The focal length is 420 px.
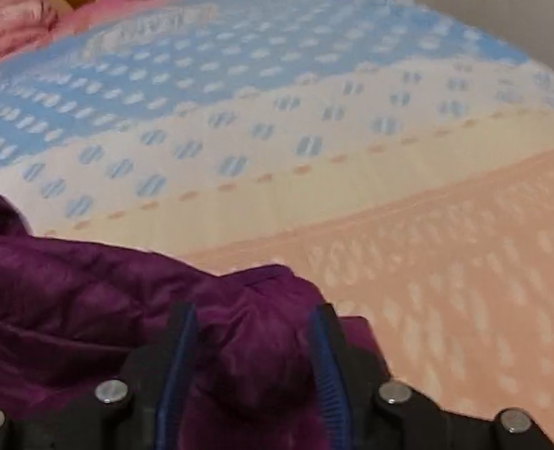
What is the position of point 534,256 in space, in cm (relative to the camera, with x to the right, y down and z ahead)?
(16.5, 2.2, 22.9)

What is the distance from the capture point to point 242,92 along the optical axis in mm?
462

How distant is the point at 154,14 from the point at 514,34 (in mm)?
1275

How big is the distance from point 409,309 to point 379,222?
0.245 ft

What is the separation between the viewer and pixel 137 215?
0.316 metres

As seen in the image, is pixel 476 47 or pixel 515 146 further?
pixel 476 47

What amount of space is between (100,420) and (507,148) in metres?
0.353

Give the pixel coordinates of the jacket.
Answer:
(44, 289)

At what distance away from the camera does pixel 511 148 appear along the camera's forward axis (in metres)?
0.311

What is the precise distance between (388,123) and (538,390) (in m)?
0.273

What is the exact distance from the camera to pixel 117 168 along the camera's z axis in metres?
0.376

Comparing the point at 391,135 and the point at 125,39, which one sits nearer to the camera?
the point at 391,135

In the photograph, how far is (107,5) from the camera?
1.187 metres

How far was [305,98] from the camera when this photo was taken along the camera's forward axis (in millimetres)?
427

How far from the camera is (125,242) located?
0.294 metres

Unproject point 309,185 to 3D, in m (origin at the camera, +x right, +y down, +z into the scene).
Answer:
(0.025, -0.030, 0.317)

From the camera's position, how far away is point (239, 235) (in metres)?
0.285

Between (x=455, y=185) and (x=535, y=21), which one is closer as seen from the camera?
(x=455, y=185)
